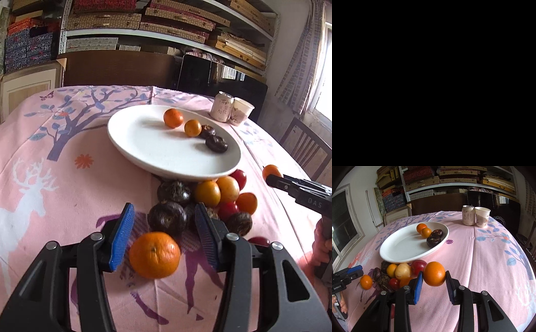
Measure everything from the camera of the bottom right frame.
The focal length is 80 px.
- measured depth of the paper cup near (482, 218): 0.261m
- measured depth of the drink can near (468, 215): 0.293m
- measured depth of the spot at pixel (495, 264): 0.150m
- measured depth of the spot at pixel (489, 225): 0.290m
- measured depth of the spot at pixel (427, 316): 0.105m
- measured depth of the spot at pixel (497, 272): 0.133m
